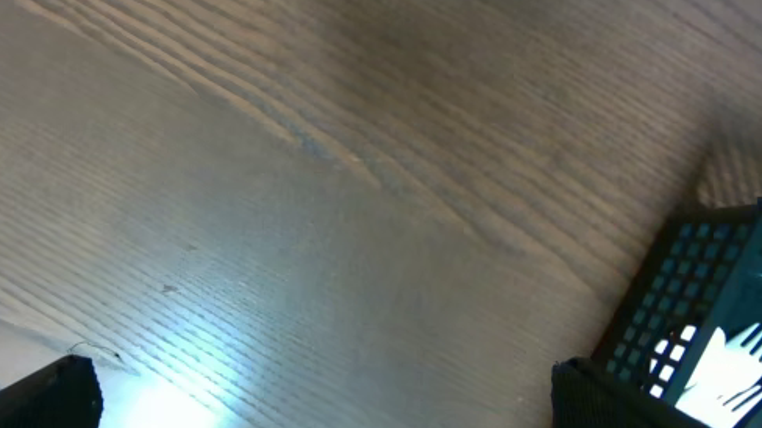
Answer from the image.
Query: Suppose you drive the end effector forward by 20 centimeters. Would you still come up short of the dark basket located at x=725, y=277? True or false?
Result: False.
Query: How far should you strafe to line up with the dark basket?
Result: To line the gripper up with the dark basket, it needs to move 21.3 centimeters to the right.
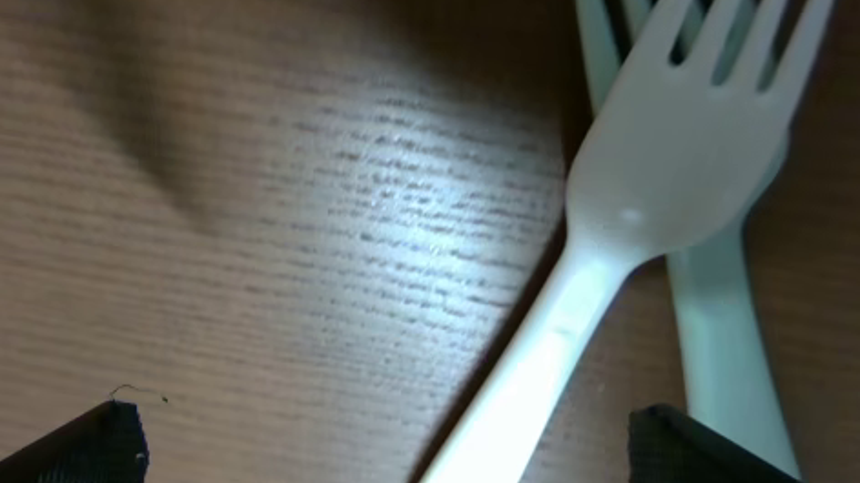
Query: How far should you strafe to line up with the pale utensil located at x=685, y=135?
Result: To line the gripper up with the pale utensil located at x=685, y=135, it needs to move 4.6 centimeters to the right.
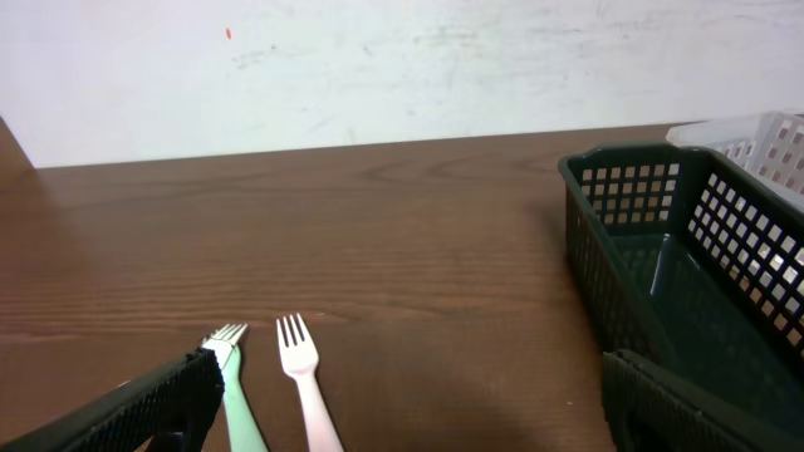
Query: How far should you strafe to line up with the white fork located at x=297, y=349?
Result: To line the gripper up with the white fork located at x=297, y=349, it needs to move 8.1 centimeters to the left.
